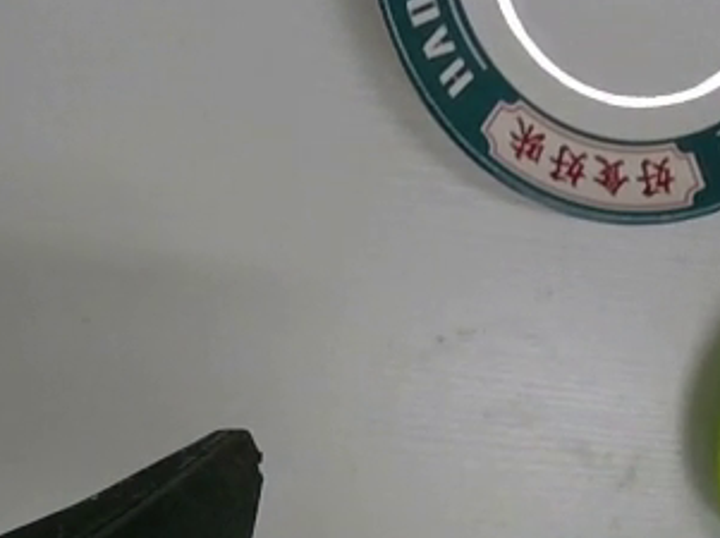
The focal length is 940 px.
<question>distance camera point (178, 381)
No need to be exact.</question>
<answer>31 cm</answer>
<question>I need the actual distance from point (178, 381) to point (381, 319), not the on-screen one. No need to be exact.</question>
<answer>7 cm</answer>
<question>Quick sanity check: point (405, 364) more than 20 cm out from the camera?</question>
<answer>yes</answer>
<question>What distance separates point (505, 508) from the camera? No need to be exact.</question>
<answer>34 cm</answer>
